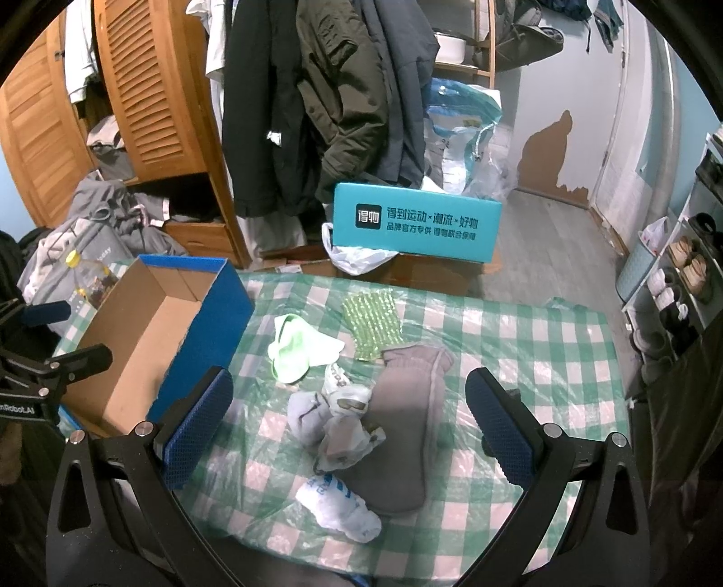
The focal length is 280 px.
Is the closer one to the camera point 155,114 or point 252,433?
point 252,433

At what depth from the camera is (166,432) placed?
0.060 metres

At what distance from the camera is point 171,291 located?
17.94 inches

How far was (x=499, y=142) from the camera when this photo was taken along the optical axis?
0.841 m

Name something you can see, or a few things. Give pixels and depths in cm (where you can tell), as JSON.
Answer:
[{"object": "light green sock", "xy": [294, 348], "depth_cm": 34.7}, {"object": "white-blue sock", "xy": [339, 501], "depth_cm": 21.2}, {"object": "teal carton", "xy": [416, 224], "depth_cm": 53.6}, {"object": "wooden wardrobe", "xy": [149, 90]}, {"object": "long grey sock", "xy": [407, 425], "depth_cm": 27.8}, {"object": "green knobbly cloth", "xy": [373, 330], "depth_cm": 38.6}]

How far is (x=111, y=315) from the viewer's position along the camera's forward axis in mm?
340

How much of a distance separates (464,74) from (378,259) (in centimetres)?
68.0

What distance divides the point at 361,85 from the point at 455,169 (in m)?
0.253

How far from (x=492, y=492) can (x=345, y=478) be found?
18.0 centimetres

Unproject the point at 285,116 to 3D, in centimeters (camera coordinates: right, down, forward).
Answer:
(-14.5, -39.5, 52.4)

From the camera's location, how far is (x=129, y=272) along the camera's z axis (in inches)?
14.76

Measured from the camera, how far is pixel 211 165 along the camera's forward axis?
2.344 feet

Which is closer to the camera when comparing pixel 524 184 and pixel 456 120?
pixel 456 120

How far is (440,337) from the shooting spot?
384mm

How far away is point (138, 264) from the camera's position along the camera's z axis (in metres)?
0.395

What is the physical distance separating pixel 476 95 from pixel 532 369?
0.474 meters

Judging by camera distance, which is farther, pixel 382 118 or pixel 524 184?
pixel 524 184

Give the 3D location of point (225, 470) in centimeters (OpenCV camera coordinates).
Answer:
(-15.0, 21.5, 26.1)
